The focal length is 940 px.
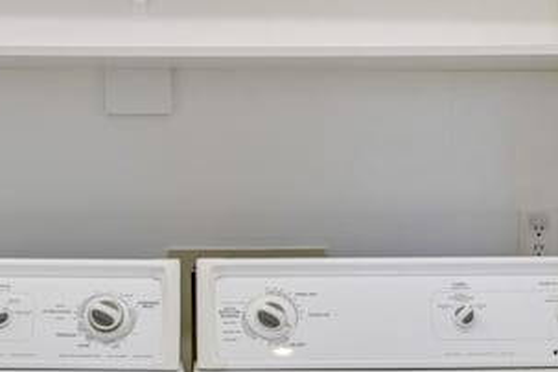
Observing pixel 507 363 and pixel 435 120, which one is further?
pixel 435 120

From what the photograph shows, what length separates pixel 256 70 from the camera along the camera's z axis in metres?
1.78

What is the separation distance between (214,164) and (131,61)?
0.86 feet

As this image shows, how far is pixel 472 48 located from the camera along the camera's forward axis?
62.1 inches

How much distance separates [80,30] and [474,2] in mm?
752

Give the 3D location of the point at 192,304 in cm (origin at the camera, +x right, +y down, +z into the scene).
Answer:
(-16, 22, 170)

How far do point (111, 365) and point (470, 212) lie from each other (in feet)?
2.47

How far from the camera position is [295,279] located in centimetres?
158

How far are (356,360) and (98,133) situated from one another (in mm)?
645

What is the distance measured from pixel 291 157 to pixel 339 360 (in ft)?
1.46

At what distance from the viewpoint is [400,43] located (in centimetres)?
181

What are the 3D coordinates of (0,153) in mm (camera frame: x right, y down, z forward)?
(-526, -61, 1746)

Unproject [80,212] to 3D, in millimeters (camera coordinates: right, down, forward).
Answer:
(-376, 50, 1755)

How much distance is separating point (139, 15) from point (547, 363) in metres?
0.95

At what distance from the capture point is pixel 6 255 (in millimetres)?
1742

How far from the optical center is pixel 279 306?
1541mm

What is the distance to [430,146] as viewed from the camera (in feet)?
5.97

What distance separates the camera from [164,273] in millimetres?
1561

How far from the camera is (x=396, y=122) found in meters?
1.82
